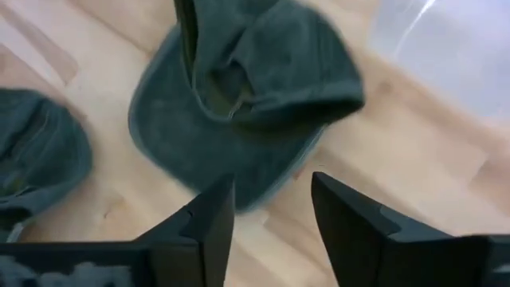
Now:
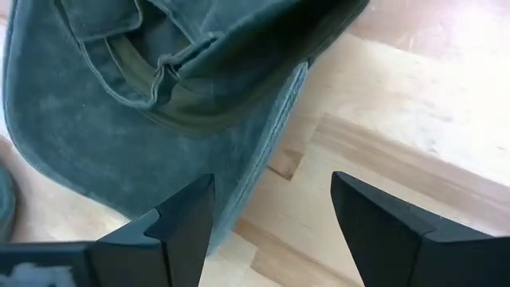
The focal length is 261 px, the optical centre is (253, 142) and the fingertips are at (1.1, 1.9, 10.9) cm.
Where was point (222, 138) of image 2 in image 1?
[265, 148]
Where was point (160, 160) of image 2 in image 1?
[219, 153]
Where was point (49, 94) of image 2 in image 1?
[159, 98]
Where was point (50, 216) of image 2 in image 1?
[116, 174]
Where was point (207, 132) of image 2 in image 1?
[255, 142]
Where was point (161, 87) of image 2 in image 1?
[235, 112]
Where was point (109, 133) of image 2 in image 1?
[188, 129]
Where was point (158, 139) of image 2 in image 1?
[221, 140]
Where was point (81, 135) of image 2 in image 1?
[169, 127]
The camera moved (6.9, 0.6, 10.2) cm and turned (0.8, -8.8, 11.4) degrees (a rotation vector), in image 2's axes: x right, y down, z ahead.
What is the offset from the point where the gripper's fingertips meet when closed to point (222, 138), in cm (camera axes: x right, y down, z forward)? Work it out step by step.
Match in image 1: (265, 148)
Lens distortion: small
Without the rotation = (265, 148) rotated by (-0.8, 8.8, -11.4) degrees = (307, 145)
Shift in x = 307 − 222 = 85 px
Pixels from centre = 307 − 253 = 54 px
Depth = (focal length × move right − pixels from centre × move ahead) / shift = (261 × 6.9 − 54 × 10.2) / 85 = (1800.9 − 550.8) / 85 = 1250.1 / 85 = 14.7 cm
Right of the camera = (x − centre x) × depth / focal length = (222 − 253) × 14.7 / 261 = -1.7 cm
Down from the camera = (y − centre y) × depth / focal length = (138 − 142) × 14.7 / 261 = -0.2 cm
From the fingertips = (right, down, depth) − fingertips = (-1.7, -0.2, 14.7) − (1.1, 1.9, 10.9) = (-2.8, -2.1, 3.8) cm
Would closing now pinch that exact spot? no
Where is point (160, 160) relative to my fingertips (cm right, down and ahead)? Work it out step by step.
Match in image 1: (219, 153)
Lens distortion: small
Without the rotation = (219, 153) rotated by (-0.8, 8.8, -11.4) degrees = (262, 159)
Shift in x = 262 − 160 = 102 px
Pixels from centre = 262 − 253 = 9 px
Depth = (focal length × move right − pixels from centre × move ahead) / shift = (261 × 6.9 − 9 × 10.2) / 102 = (1800.9 − 91.8) / 102 = 1709.1 / 102 = 16.8 cm
Right of the camera = (x − centre x) × depth / focal length = (160 − 253) × 16.8 / 261 = -6.0 cm
Down from the camera = (y − centre y) × depth / focal length = (160 − 142) × 16.8 / 261 = 1.2 cm
From the fingertips = (right, down, depth) − fingertips = (-6.0, 1.2, 16.8) − (1.1, 1.9, 10.9) = (-7.1, -0.7, 5.9) cm
Would closing now pinch that exact spot? no
